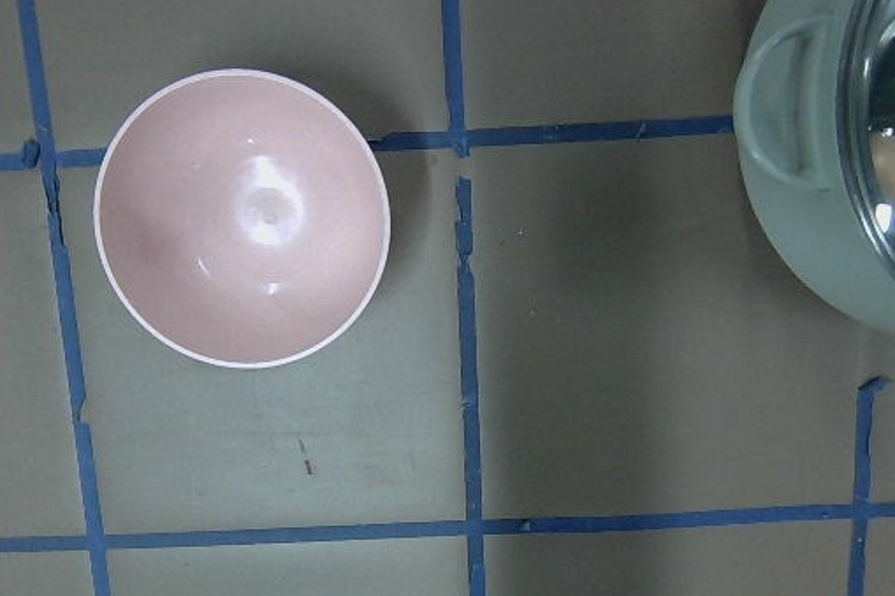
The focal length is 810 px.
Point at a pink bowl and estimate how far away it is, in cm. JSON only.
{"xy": [243, 210], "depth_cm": 46.6}
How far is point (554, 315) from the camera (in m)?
0.481
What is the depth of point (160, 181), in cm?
44.2
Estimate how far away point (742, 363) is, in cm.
48.5
